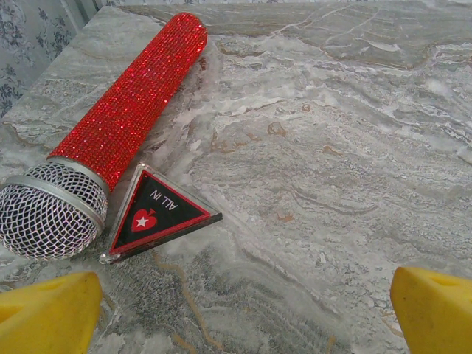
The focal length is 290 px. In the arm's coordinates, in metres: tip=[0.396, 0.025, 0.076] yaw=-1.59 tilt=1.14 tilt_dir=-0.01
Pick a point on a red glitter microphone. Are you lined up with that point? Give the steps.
Red glitter microphone: at (125, 110)
Going straight down, the gripper lands at: (248, 328)
Error right in the image ≈ -0.076 m
Error up in the image ≈ 0.119 m
Image right, in the arm's axes = (cos(yaw), sin(yaw)) = (cos(-1.59), sin(-1.59)) = (-0.019, -1.000)
Image up, in the arm's axes = (-sin(yaw), cos(yaw)) = (1.000, -0.019)
Move = error right × image right + error up × image up = -0.076 × (-0.019, -1.000) + 0.119 × (1.000, -0.019) = (0.120, 0.074) m
New position = tip + move = (0.396, 0.025) + (0.120, 0.074) = (0.516, 0.099) m
Length of the move = √(0.120² + 0.074²) = 0.141 m
Lined up (within 0.02 m)? 0.141 ≥ 0.02, so no
